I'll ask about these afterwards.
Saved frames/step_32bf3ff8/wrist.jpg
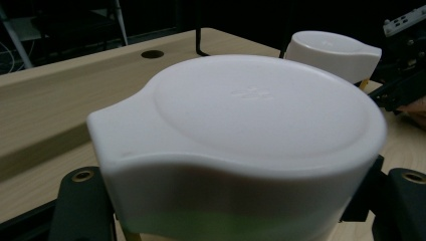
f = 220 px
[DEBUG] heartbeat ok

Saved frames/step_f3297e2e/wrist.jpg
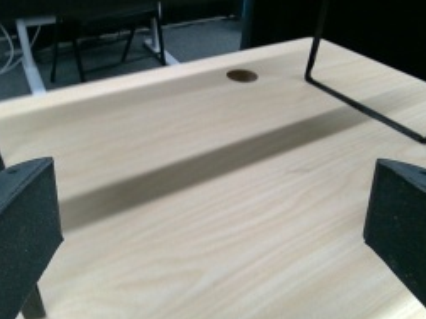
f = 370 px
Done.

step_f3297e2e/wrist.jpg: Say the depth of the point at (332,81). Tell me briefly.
The point at (332,81) sits 534 mm from the camera.
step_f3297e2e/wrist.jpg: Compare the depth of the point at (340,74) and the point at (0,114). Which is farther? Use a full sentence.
Given the point at (340,74) and the point at (0,114), the farther one from the lens is the point at (340,74).
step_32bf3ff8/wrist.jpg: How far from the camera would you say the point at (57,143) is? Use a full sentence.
Measured from the camera, the point at (57,143) is 230 mm away.
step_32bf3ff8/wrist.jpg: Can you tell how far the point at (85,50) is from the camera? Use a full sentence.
Measured from the camera, the point at (85,50) is 2044 mm away.
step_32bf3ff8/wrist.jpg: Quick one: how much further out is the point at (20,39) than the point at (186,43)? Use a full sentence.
The range offset of the point at (20,39) beyond the point at (186,43) is 1244 mm.
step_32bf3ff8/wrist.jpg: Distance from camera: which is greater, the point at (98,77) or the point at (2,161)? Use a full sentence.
Of the pair the point at (98,77) and the point at (2,161), the one farther out is the point at (98,77).
